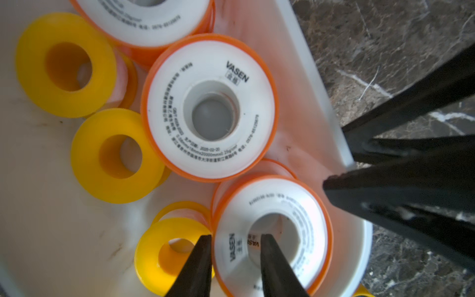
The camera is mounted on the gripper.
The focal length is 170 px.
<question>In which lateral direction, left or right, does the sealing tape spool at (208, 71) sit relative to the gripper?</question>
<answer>left</answer>
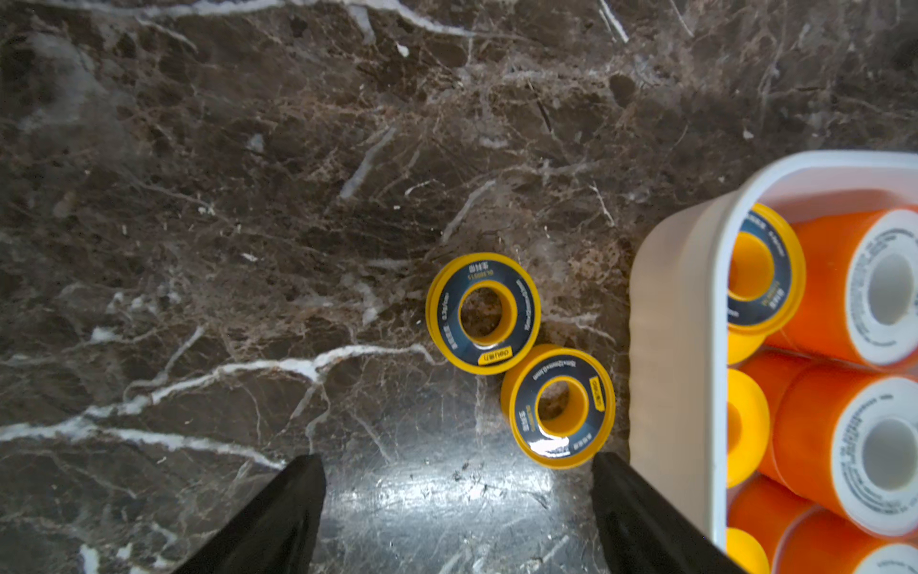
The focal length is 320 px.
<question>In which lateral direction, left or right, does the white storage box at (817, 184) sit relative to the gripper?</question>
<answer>right</answer>
